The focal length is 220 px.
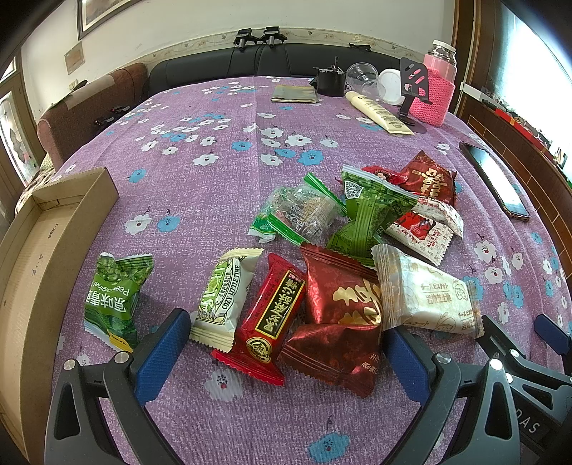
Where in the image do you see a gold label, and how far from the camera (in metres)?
(272,315), 0.098 metres

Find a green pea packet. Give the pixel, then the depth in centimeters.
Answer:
(114, 293), 8.8 centimeters

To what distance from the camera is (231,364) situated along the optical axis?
0.09m

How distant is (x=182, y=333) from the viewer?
0.10 meters

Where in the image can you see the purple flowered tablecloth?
[222, 200]

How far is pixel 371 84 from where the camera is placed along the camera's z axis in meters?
0.33

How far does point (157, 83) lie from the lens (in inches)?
40.42

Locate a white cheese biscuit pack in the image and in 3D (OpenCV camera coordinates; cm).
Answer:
[425, 297], at (7.4, 2.6, 9.5)

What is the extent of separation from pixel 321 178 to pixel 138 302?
6.77 inches

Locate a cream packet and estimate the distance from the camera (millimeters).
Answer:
[223,297], 97 millimeters

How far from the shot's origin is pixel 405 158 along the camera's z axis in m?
0.21

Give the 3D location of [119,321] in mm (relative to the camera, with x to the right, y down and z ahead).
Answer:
(-86, 39, 87)

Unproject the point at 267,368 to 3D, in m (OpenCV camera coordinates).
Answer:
(-0.007, 0.054, 0.088)

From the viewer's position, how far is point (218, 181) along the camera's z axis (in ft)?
0.60

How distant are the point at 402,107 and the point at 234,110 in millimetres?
297

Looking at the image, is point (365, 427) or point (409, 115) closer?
point (365, 427)

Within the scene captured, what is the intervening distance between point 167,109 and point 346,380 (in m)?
0.51

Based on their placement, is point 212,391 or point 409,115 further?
point 409,115

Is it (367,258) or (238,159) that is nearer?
(367,258)

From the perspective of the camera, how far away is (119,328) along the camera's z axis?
0.09 metres

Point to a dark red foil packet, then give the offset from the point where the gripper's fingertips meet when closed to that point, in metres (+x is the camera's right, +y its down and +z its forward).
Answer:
(340, 300), offset (0.025, -0.011, -0.040)

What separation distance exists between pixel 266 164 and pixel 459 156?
0.29 metres

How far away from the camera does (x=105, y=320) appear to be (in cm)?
8.6
